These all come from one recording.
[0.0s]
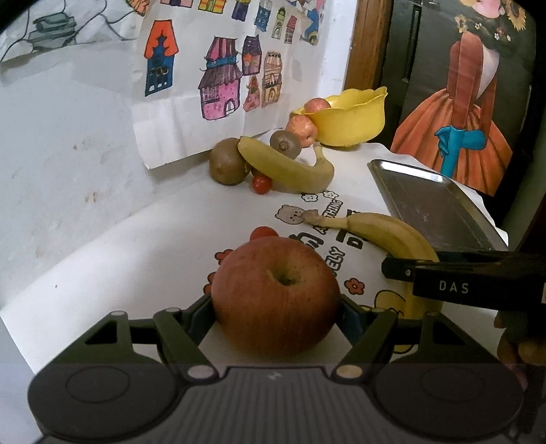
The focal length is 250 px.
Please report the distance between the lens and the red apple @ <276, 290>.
about 11.4 cm
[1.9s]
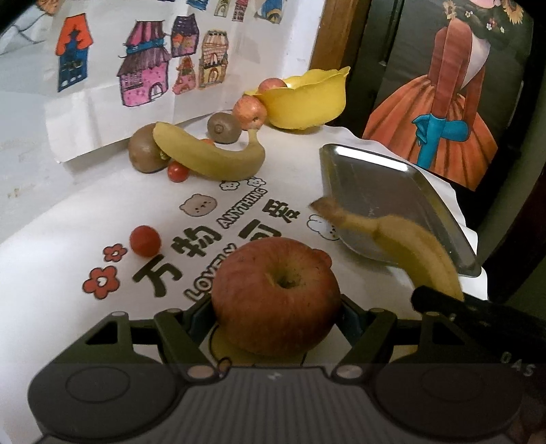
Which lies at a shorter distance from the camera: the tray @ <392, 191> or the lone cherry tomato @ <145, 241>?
the lone cherry tomato
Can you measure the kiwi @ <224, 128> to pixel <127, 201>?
about 19.5 cm
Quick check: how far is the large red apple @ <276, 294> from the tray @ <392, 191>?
about 33.0 cm
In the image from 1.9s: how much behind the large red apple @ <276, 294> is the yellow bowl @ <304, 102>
about 28.8 cm
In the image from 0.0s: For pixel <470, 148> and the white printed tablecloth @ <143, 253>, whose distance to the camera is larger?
pixel <470, 148>
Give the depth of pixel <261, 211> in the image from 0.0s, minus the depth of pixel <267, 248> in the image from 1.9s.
14.5 cm
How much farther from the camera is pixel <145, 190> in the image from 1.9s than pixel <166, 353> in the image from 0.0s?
17.4 cm
